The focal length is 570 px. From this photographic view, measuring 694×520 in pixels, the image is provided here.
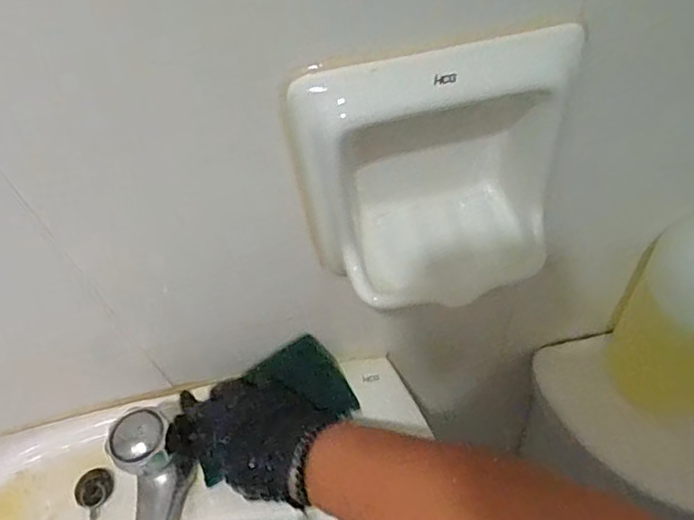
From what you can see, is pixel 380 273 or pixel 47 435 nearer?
pixel 380 273

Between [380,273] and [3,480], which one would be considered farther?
[3,480]

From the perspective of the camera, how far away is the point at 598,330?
547 mm

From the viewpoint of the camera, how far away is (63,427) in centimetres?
50.3

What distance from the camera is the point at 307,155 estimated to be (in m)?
0.303

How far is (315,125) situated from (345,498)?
0.776ft

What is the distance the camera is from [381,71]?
277 mm

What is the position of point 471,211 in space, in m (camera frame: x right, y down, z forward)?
(0.084, -0.033, 0.380)

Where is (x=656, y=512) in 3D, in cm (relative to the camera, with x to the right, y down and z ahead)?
(26.6, 21.6, 47.6)

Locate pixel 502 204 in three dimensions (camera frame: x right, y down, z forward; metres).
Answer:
(0.105, -0.038, 0.378)

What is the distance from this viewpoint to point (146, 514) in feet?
1.378

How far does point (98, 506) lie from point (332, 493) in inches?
8.04

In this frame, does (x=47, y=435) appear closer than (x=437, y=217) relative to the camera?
No

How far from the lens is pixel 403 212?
379 millimetres

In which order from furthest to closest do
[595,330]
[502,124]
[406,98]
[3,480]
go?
[595,330] > [3,480] > [502,124] > [406,98]

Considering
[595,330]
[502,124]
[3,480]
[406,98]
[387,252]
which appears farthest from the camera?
[595,330]

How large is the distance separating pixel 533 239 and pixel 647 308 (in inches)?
8.86

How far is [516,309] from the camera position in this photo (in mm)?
549

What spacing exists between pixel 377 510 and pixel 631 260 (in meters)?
0.315

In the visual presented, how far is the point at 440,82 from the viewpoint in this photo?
278mm

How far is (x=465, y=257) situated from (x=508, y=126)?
86mm

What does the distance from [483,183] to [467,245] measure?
0.045 m

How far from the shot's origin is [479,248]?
14.50 inches
